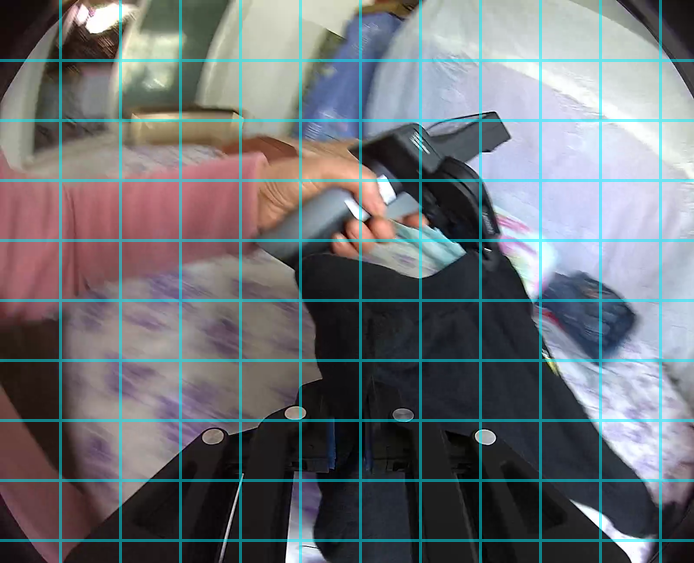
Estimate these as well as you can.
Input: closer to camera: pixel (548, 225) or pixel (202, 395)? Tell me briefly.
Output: Depth-wise, of pixel (548, 225) and pixel (202, 395), the nearer is pixel (202, 395).
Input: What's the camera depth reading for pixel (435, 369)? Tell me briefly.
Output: The z-distance from the camera to pixel (435, 369) is 170 millimetres.
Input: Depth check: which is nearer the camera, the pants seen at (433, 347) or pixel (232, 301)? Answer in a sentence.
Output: Between the pants seen at (433, 347) and pixel (232, 301), the one closer to the camera is the pants seen at (433, 347).
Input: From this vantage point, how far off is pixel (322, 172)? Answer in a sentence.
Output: As far as I can tell, pixel (322, 172) is 156 millimetres from the camera.
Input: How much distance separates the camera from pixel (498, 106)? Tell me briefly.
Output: The image puts pixel (498, 106) at a depth of 564 millimetres.
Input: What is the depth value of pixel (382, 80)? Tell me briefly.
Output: The camera sees pixel (382, 80) at a depth of 784 millimetres.
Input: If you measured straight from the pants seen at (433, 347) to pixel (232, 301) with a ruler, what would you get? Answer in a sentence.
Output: The distance separating the pants seen at (433, 347) and pixel (232, 301) is roughly 194 millimetres.
